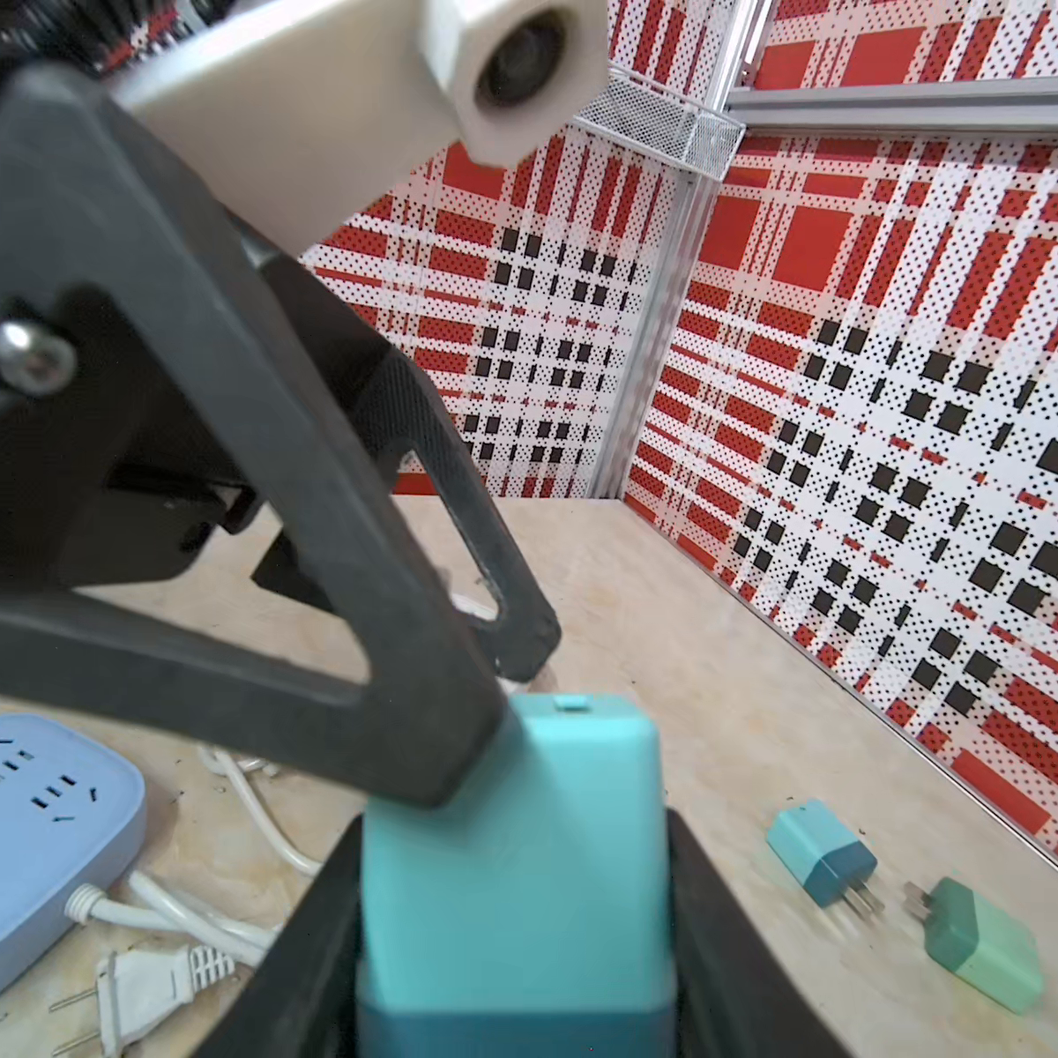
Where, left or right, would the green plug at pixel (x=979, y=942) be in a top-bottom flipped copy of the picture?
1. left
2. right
2
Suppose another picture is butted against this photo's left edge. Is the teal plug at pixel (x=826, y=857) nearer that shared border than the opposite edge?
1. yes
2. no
2
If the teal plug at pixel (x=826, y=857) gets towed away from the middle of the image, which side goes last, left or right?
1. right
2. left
2
